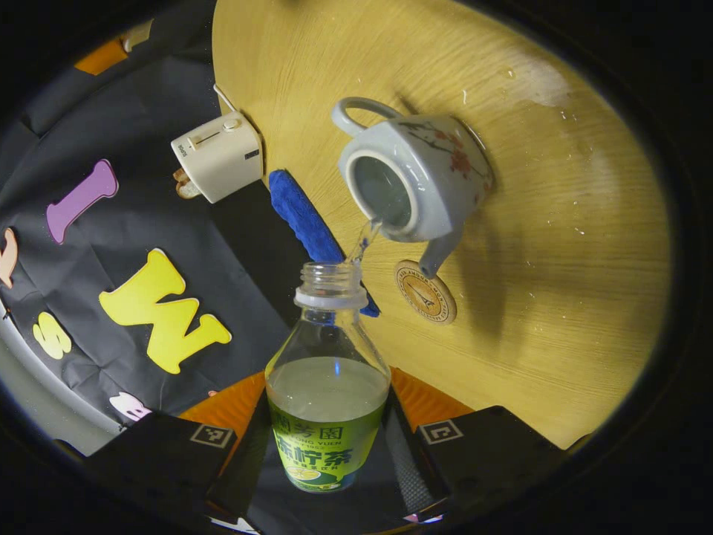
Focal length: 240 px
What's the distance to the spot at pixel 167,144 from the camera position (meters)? Measured from the camera, the spot at pixel 167,144 is 0.364 m away.
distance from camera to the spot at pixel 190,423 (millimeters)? The spot at pixel 190,423 sits 52 mm from the camera.
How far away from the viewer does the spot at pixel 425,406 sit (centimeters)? From where the picture was taken, the spot at pixel 425,406 is about 8.7 cm away.
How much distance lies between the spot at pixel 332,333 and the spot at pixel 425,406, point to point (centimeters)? The distance of the spot at pixel 332,333 from the spot at pixel 425,406 is about 5.9 cm.
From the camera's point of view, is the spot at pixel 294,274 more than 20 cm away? Yes
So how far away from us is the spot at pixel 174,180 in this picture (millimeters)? The camera sees the spot at pixel 174,180 at a depth of 408 mm.
